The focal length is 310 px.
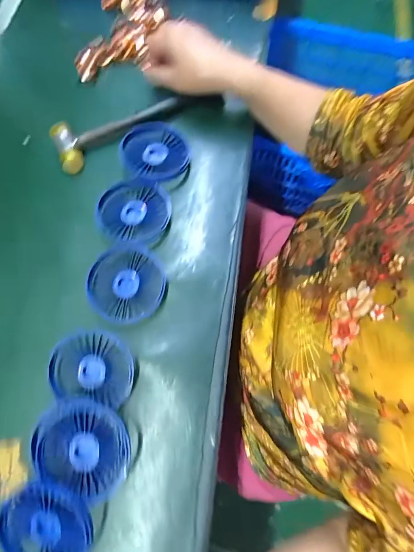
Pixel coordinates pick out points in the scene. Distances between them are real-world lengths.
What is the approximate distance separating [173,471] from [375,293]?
0.261 m

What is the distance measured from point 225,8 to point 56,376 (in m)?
0.598

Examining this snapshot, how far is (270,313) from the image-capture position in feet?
1.210

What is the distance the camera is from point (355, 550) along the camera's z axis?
25.2cm

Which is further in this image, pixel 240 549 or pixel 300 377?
pixel 240 549

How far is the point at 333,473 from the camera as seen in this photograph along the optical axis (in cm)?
22.5

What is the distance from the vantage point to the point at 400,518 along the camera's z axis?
0.597ft

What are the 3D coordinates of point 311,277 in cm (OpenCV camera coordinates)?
(9.3, 0.2, 27.6)

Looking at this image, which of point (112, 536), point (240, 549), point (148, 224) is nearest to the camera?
point (112, 536)

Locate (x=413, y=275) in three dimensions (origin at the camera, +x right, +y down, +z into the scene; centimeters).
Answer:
(12.5, 0.0, 18.7)

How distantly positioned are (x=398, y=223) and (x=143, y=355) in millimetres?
262

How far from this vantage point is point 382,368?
19.2 centimetres

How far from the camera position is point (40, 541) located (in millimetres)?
270

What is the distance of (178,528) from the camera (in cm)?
29.2

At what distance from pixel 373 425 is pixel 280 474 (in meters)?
0.300

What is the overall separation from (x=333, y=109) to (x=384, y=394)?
0.343 m

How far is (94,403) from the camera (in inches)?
12.05

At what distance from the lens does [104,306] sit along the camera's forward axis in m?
0.346

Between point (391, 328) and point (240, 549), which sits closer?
point (391, 328)

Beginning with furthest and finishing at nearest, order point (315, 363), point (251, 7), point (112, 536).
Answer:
1. point (251, 7)
2. point (112, 536)
3. point (315, 363)

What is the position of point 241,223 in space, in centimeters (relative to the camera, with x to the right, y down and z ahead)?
(4.3, -6.5, 39.4)

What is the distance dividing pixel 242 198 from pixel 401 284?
249 millimetres

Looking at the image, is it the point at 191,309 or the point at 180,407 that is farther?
the point at 191,309
